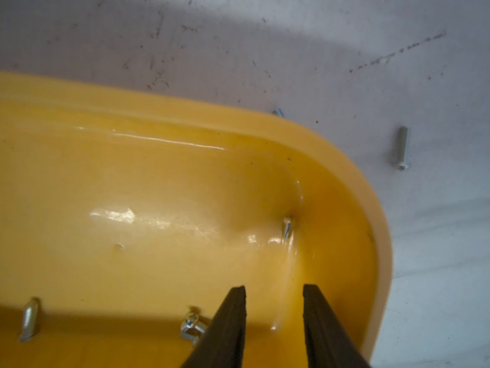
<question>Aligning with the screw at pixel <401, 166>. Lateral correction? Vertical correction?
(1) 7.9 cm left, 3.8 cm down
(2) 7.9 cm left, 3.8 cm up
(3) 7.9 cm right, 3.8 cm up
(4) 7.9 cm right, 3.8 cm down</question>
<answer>(3) 7.9 cm right, 3.8 cm up</answer>
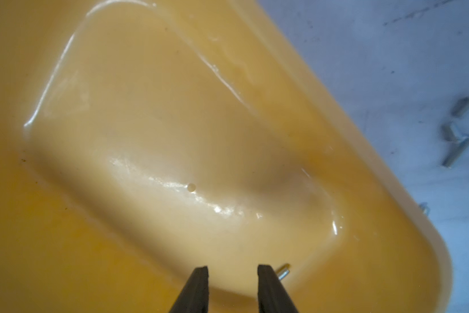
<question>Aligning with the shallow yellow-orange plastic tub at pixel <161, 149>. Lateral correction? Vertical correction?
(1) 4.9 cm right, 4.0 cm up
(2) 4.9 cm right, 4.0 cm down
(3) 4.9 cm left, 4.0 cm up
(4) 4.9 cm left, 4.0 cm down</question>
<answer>(3) 4.9 cm left, 4.0 cm up</answer>
